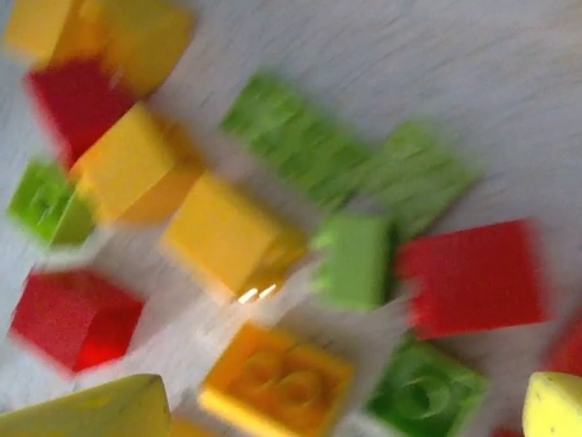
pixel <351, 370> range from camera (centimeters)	20
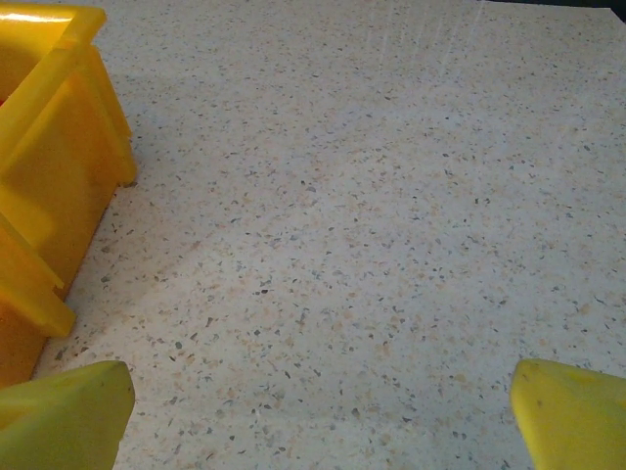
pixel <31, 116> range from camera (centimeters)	13
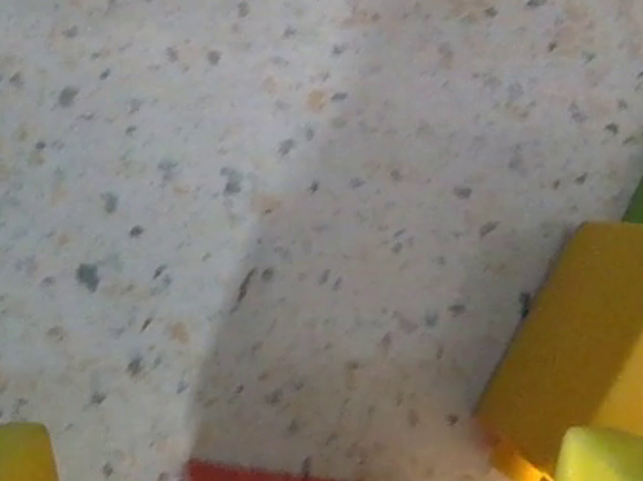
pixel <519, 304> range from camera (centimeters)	13
